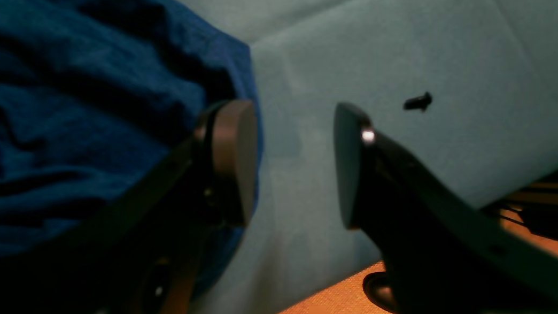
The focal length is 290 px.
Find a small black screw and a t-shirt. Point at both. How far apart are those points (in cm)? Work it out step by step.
Small black screw: at (418, 102), depth ≈ 19.8 cm
T-shirt: at (57, 107), depth ≈ 18.2 cm
Gap across the image ≈ 23.2 cm
Depth gap = 19.8 − 18.2 = 1.6 cm
Distance = √(gap across the image² + depth gap²) = √(23.2² + 1.6²) = 23.3 cm
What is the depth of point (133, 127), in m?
0.182
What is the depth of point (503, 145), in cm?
19.9
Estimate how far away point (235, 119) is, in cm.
8.8
